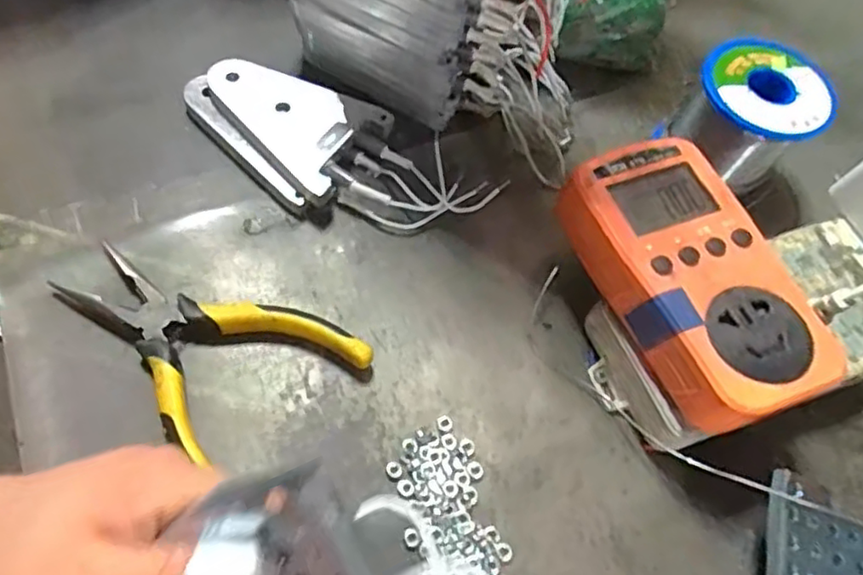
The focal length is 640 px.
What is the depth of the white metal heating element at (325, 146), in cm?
36.1
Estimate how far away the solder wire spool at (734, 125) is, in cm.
35.6
